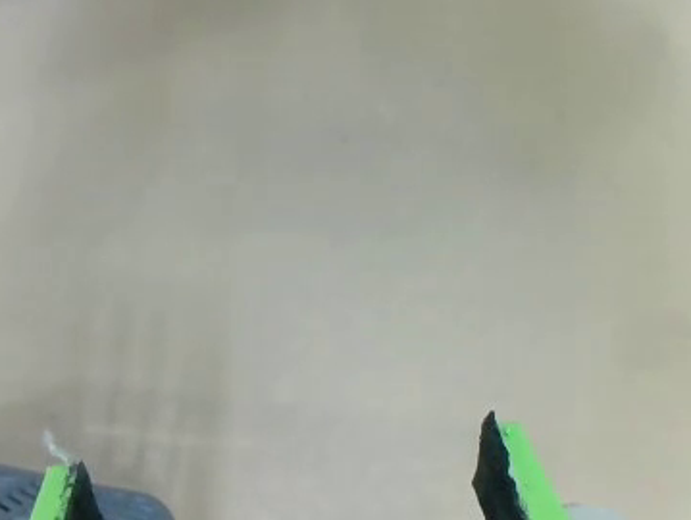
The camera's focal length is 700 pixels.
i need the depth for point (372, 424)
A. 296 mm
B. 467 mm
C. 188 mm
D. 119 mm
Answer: A
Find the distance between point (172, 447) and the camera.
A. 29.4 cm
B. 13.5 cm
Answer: A
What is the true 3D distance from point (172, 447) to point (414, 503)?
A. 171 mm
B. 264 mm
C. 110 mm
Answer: C
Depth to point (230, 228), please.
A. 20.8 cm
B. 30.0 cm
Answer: B
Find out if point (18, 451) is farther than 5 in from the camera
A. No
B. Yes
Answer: B
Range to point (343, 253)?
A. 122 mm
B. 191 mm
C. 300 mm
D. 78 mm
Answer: C
